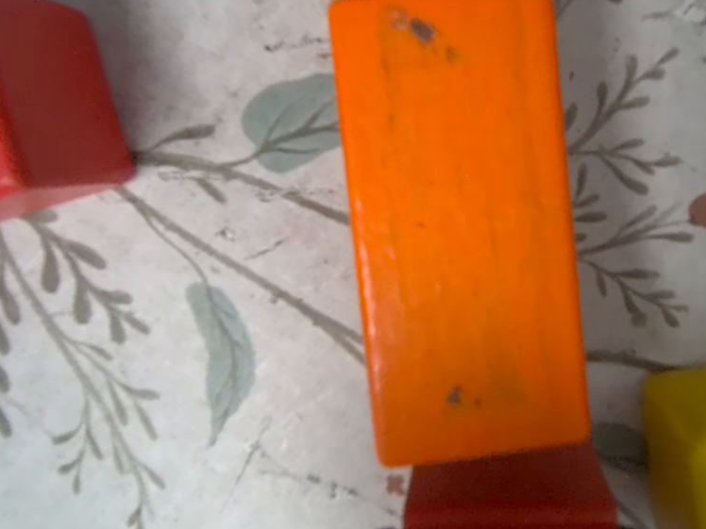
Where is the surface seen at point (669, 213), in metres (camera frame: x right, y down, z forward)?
(0.057, -0.008, 0.105)

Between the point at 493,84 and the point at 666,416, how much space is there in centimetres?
5.7

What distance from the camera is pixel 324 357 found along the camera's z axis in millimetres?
121

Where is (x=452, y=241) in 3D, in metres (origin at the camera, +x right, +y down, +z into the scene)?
(0.014, -0.003, 0.086)

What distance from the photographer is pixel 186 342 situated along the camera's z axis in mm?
125

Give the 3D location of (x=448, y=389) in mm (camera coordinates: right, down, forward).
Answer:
(14, 16, 89)

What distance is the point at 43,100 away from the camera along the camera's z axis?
0.340 feet

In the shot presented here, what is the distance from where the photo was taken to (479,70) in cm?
8.2

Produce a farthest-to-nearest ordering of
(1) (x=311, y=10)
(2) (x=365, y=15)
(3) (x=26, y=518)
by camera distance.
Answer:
(3) (x=26, y=518)
(1) (x=311, y=10)
(2) (x=365, y=15)

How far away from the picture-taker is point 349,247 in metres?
0.117

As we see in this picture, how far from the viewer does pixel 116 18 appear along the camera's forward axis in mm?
120

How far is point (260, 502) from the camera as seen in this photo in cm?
12.7

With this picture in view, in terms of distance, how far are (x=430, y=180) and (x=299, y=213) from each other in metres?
0.038

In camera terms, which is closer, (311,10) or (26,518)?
(311,10)

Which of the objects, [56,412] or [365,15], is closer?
[365,15]

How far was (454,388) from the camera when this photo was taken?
3.49 inches

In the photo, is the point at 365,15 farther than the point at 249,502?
No

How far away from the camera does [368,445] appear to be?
122mm

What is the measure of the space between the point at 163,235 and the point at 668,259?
9.0 cm

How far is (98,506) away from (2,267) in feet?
0.141

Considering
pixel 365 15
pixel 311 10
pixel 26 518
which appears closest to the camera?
pixel 365 15

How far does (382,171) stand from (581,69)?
0.045m

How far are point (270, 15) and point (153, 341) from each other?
0.188ft
